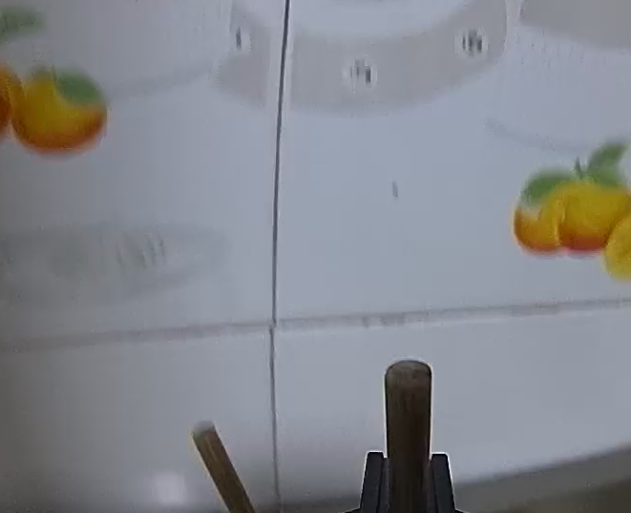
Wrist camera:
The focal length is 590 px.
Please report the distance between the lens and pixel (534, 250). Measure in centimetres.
24.4
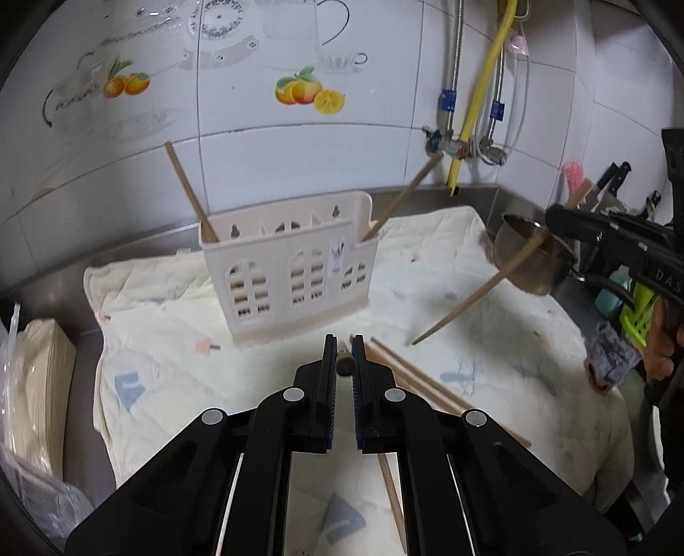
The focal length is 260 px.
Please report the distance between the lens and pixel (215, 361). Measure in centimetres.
26.6
